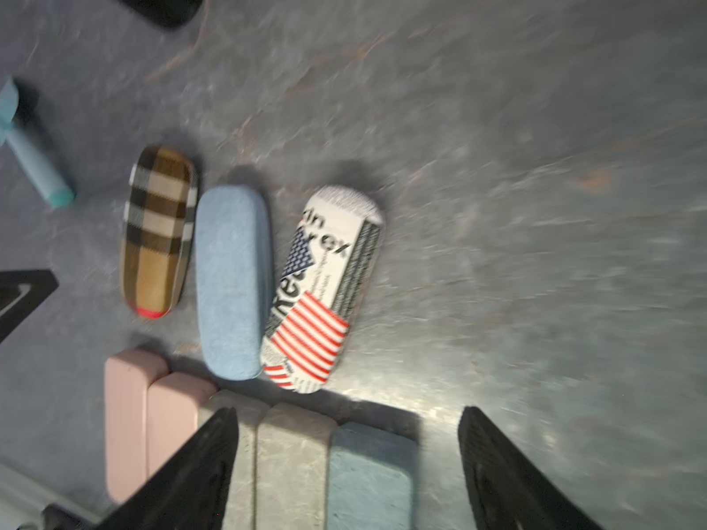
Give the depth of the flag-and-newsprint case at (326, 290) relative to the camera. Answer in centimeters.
21cm
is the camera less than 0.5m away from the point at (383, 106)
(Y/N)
Y
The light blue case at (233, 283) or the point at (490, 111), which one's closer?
the point at (490, 111)
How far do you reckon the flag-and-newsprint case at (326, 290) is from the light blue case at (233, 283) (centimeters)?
9cm
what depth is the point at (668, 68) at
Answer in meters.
0.18m
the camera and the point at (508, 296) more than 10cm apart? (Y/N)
Y
